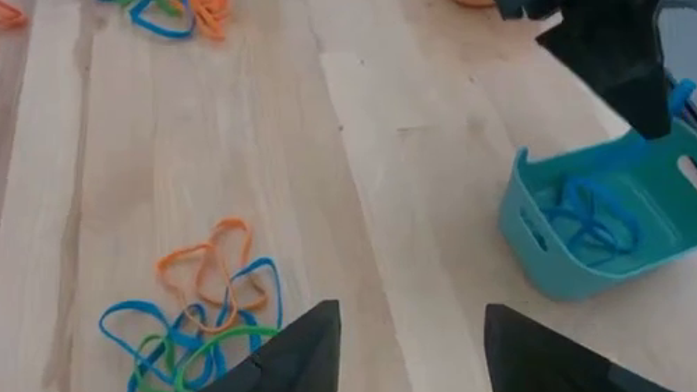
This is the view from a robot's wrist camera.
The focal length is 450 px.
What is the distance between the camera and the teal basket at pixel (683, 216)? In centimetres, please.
33.6cm
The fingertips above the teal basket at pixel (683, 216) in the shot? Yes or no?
no
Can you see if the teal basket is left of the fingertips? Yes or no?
no
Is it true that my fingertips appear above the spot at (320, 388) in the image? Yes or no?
yes
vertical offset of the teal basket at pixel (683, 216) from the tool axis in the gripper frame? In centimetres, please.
4.5cm down
